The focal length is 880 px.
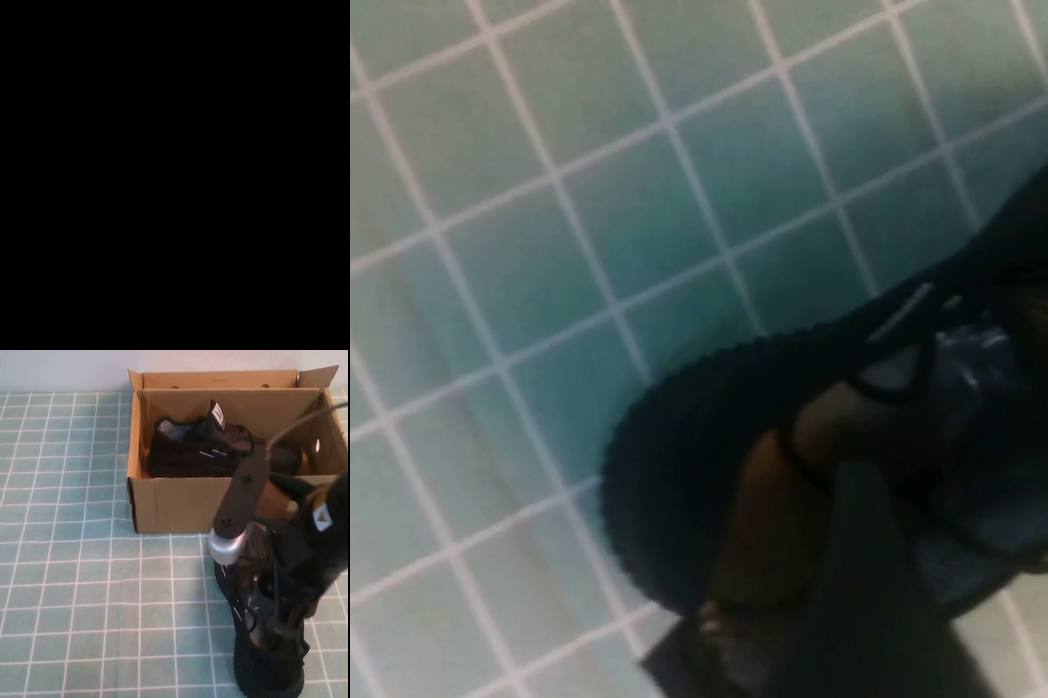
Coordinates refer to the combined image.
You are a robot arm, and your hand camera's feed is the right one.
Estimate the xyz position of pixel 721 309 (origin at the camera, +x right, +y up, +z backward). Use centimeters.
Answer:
(0.7, 1.3, -29.1)

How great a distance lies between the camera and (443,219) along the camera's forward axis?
28.3 centimetres

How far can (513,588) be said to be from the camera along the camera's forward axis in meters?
0.290

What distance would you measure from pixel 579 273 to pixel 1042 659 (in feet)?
0.695

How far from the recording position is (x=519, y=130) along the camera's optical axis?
0.283 meters

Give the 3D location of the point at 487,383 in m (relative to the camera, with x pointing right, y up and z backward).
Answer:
(-0.068, -0.011, -0.285)

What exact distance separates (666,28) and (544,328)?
10.4cm

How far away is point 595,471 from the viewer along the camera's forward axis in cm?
29.0

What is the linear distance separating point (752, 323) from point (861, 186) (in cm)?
5.8

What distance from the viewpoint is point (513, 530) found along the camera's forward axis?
28.8 cm

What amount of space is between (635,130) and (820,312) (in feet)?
0.277

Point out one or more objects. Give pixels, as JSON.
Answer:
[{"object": "shoe", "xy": [694, 438]}]

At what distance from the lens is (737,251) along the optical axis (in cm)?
29.0

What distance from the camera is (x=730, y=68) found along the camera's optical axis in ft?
0.946

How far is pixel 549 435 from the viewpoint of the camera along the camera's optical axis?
288 mm
